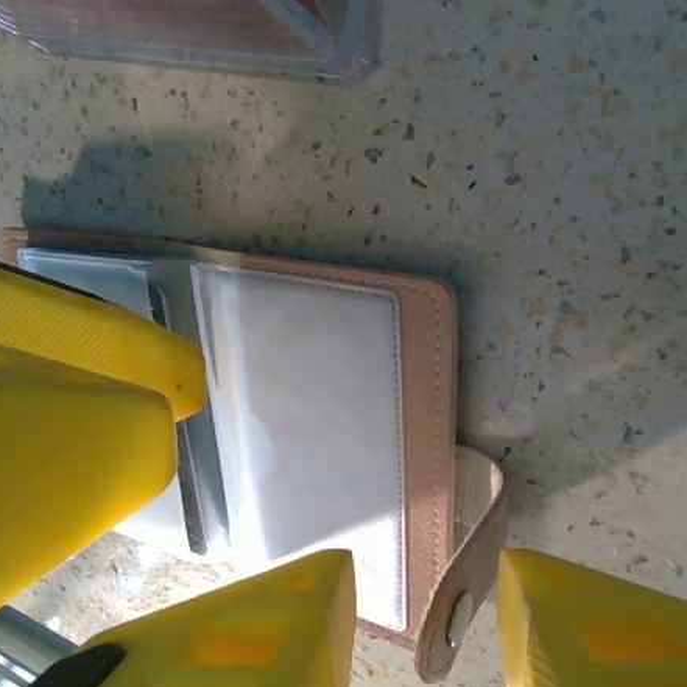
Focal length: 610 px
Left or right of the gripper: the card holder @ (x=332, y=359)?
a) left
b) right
a
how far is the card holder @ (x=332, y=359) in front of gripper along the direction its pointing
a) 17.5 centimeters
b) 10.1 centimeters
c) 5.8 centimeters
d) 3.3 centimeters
c
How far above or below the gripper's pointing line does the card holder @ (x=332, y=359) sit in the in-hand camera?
Up by 0.9 centimeters
